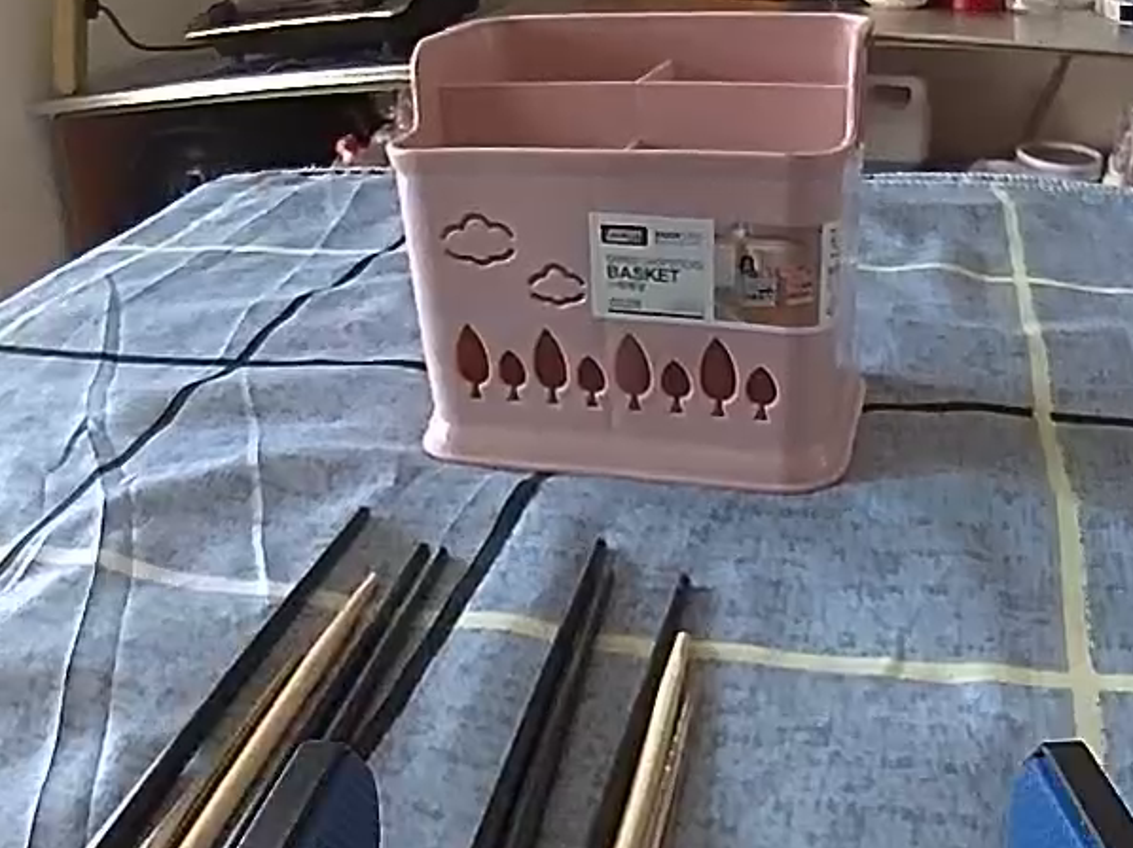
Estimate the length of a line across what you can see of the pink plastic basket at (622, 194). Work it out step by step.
Real size ≈ 14.1 cm
Opposite edges: (408, 245), (844, 251)
Size in pixels = √((844 − 408)² + (251 − 245)²) = 436 px
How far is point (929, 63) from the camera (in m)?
1.607
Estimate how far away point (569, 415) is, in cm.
38.8
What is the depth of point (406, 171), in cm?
35.9
